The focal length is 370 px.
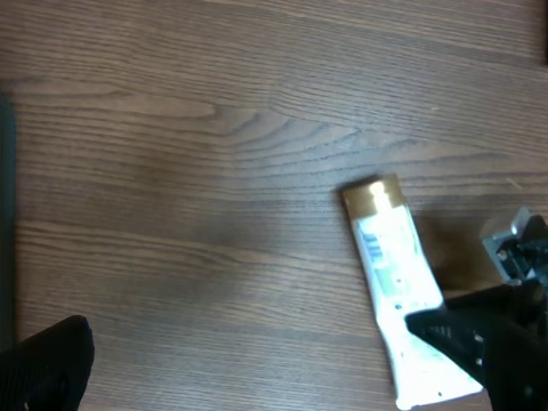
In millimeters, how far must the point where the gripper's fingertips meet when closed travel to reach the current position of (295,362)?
276

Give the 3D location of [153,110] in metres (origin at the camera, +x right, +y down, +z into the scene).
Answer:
(-0.105, -0.083, 0.325)

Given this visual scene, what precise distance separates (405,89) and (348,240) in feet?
0.485

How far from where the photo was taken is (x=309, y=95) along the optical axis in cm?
33.2

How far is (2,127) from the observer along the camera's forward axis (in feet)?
0.991

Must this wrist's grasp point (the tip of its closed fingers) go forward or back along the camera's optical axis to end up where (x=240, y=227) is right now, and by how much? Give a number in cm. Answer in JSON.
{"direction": "forward", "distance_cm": 24.0}

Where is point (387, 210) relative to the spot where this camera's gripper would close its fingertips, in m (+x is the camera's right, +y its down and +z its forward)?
(0.095, -0.030, 0.217)

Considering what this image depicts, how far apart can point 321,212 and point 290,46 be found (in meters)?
0.151

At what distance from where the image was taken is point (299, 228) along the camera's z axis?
338mm

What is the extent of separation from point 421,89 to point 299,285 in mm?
213

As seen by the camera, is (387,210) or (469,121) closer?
(387,210)

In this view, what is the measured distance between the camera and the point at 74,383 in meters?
0.089

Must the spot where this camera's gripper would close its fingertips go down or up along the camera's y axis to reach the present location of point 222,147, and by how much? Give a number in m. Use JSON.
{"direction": "up", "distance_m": 0.085}

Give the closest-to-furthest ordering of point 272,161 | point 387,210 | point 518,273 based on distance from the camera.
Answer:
point 518,273
point 387,210
point 272,161

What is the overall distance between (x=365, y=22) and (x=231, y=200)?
0.659 feet

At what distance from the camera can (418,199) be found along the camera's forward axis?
0.343 meters

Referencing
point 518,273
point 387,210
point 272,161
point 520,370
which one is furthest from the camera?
point 272,161

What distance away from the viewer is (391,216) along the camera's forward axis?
312mm

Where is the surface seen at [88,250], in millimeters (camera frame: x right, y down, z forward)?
(-163, 40, 329)

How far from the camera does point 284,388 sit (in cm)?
34.7

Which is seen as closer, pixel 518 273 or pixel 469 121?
pixel 518 273

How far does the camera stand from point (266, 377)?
1.132ft

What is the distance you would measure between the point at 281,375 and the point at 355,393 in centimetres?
7.5

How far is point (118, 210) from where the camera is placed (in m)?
0.328

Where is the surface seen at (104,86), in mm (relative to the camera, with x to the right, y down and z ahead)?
(-146, -103, 321)

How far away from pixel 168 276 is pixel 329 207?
0.158 meters
